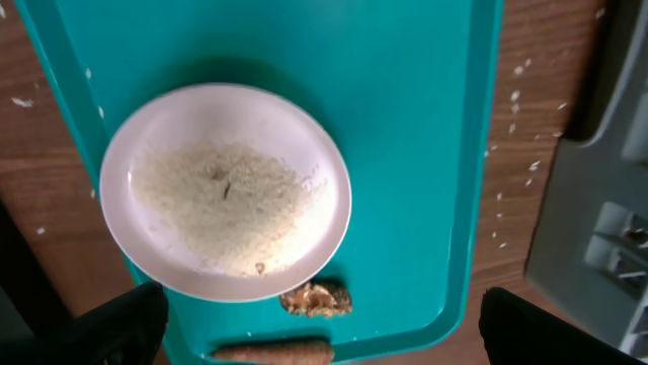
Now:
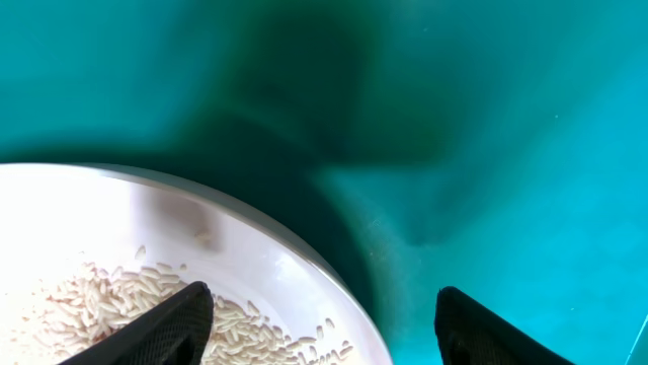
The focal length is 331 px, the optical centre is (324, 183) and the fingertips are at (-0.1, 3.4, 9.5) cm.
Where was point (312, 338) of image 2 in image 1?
[310, 176]
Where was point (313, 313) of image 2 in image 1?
[311, 162]
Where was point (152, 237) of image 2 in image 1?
[242, 127]
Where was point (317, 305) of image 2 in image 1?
[313, 157]
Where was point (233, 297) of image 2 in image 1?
[275, 156]
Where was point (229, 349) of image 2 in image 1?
[273, 182]
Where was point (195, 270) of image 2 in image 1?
[259, 142]
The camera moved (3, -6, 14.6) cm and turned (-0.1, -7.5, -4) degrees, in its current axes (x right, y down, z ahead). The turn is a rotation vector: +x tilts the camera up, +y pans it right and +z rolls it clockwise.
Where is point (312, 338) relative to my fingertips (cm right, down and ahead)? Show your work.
Match in image 1: (310, 176)
Lens distortion: small
Without the rotation = (310, 176) rotated by (0.1, 7.5, 4) degrees = (354, 176)
Disparity in y = 176 - 338 = -162 px
Pixels from centre = 176 - 183 = -7 px
Depth = (focal length · move down - pixels from centre · move ahead) / disparity = (331 · (-6) - (-7) · 14.6) / (-162) = (-1986 - (-102.2)) / (-162) = -1883.8 / (-162) = 11.6 cm
Right of the camera = (x - centre x) · depth / focal length = (312 - 324) · 11.6 / 331 = -0.4 cm
Down from the camera = (y - centre y) · depth / focal length = (338 - 183) · 11.6 / 331 = 5.4 cm
From the fingertips = (right, down, depth) - fingertips = (-0.4, 5.4, 11.6) - (-0.1, 3.4, 9.5) = (-0.3, 2.0, 2.1) cm
If I closed now, would that point be between the fingertips? no
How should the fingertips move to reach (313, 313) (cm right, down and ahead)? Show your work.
Match in image 1: (311, 162)
Lens distortion: small
Without the rotation = (311, 162) rotated by (0.1, 7.5, 4) degrees = (356, 162)
Disparity in y = 162 - 313 = -151 px
Pixels from centre = 162 - 183 = -21 px
Depth = (focal length · move down - pixels from centre · move ahead) / disparity = (331 · (-6) - (-21) · 14.6) / (-151) = (-1986 - (-306.6)) / (-151) = -1679.4 / (-151) = 11.1 cm
Right of the camera = (x - centre x) · depth / focal length = (313 - 324) · 11.1 / 331 = -0.4 cm
Down from the camera = (y - centre y) · depth / focal length = (313 - 183) · 11.1 / 331 = 4.4 cm
From the fingertips = (right, down, depth) - fingertips = (-0.4, 4.4, 11.1) - (-0.1, 3.4, 9.5) = (-0.3, 1.0, 1.6) cm
If I closed now, would that point be between the fingertips? maybe
